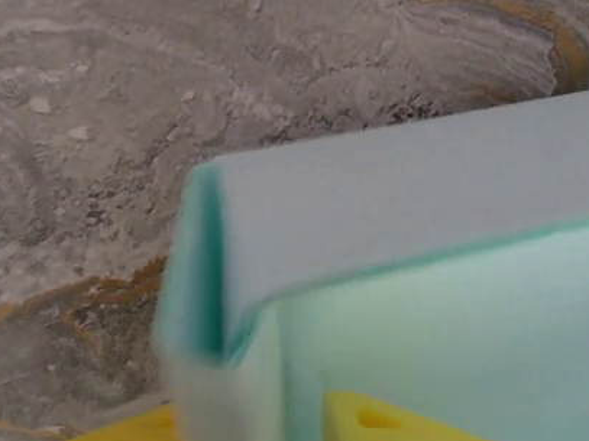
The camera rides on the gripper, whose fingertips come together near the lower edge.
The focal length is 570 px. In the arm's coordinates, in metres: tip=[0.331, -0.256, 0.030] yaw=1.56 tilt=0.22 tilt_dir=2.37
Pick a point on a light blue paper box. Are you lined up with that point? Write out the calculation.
Light blue paper box: at (504, 272)
Spot straight below the gripper: (271, 400)
Offset right in the image ≈ 0.041 m
Offset up in the image ≈ 0.021 m
Image right, in the arm's axes = (cos(yaw), sin(yaw)) = (cos(1.56), sin(1.56)) = (0.011, 1.000)
Image up, in the arm's axes = (-sin(yaw), cos(yaw)) = (-1.000, 0.011)
Move = offset right × image right + offset up × image up = 0.041 × (0.011, 1.000) + 0.021 × (-1.000, 0.011) = (-0.021, 0.041) m
New position = tip + move = (0.331, -0.256) + (-0.021, 0.041) = (0.310, -0.215) m
Distance to move = √((-0.021)² + 0.041²) = 0.046 m
Lined up (within 0.02 m)? 0.046 ≥ 0.02, so no
